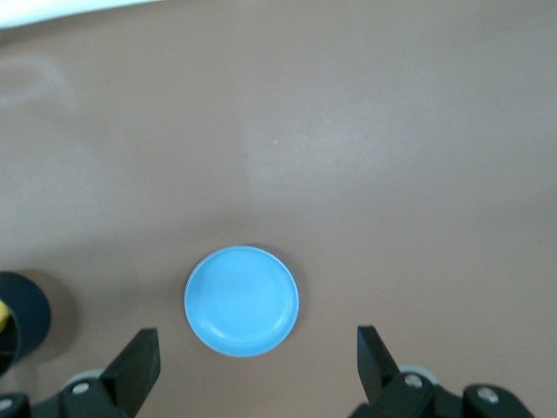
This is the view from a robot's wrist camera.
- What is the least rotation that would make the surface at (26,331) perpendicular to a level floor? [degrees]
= 0
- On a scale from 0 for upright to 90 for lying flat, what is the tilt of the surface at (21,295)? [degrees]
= 3
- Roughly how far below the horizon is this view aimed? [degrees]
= 85
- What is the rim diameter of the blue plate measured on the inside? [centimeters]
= 18.6
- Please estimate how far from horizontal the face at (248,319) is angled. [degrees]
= 1
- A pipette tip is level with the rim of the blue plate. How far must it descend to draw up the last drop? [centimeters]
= 1.4
